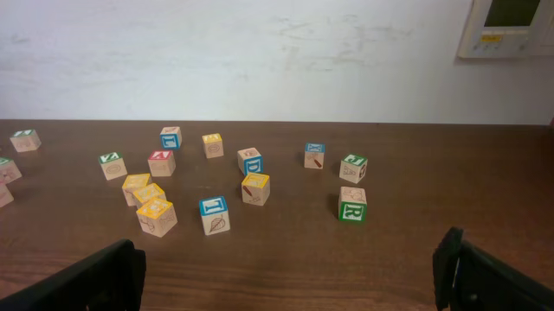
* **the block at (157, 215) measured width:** 4 centimeters
